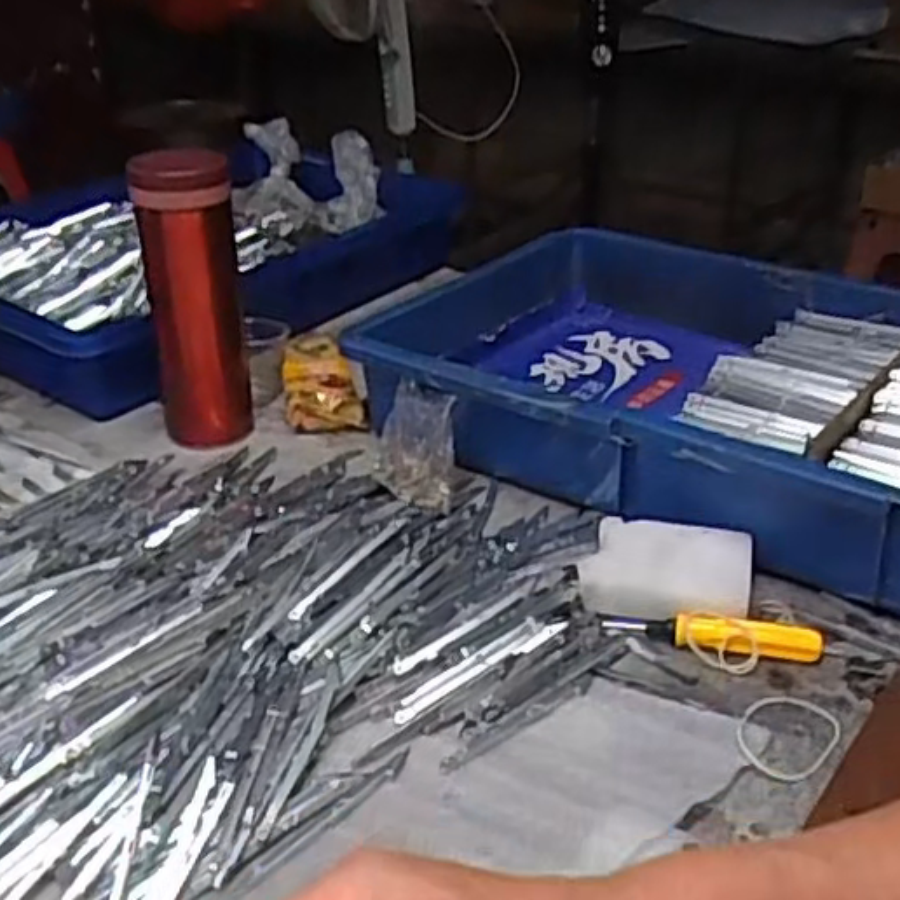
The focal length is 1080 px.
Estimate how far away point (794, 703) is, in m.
0.474
